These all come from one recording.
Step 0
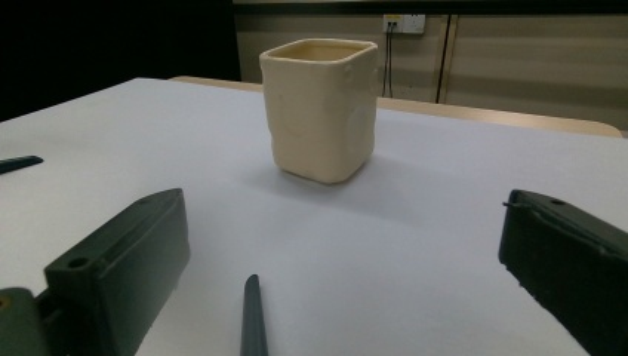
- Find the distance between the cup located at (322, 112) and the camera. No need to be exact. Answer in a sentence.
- The estimated depth of the cup located at (322, 112) from the camera is 246 millimetres.
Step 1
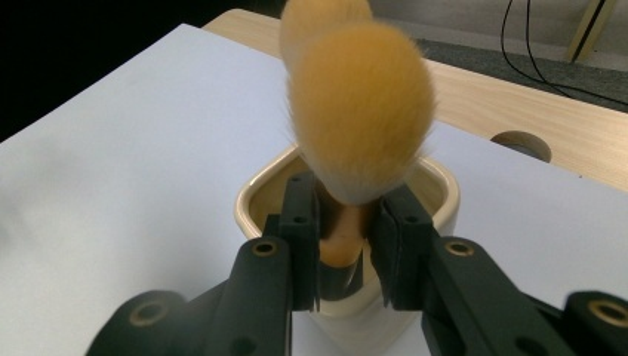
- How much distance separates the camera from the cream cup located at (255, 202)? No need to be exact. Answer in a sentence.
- The cream cup located at (255, 202) has a depth from the camera of 159 millimetres.
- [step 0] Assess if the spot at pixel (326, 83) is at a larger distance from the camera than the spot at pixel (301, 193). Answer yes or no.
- no
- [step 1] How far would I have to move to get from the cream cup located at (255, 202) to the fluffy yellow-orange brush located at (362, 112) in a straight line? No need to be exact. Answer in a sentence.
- The distance from the cream cup located at (255, 202) to the fluffy yellow-orange brush located at (362, 112) is 107 millimetres.
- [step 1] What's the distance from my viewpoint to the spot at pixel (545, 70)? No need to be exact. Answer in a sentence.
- The camera is separated from the spot at pixel (545, 70) by 1220 millimetres.
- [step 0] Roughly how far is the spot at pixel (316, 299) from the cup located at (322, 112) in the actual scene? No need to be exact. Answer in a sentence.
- Measured point to point, the spot at pixel (316, 299) and the cup located at (322, 112) are 134 millimetres apart.
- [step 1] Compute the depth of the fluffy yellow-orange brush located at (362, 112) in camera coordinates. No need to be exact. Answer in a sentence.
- The fluffy yellow-orange brush located at (362, 112) has a depth from the camera of 61 millimetres.
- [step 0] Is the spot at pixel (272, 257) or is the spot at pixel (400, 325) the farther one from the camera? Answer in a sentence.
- Checking the spot at pixel (272, 257) against the spot at pixel (400, 325), the farther from the camera turns out to be the spot at pixel (272, 257).
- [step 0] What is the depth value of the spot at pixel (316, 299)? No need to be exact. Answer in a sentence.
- The spot at pixel (316, 299) lies at roughly 189 millimetres from the camera.
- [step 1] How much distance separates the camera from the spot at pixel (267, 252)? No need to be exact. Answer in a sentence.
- The spot at pixel (267, 252) appears at a camera distance of 70 millimetres.
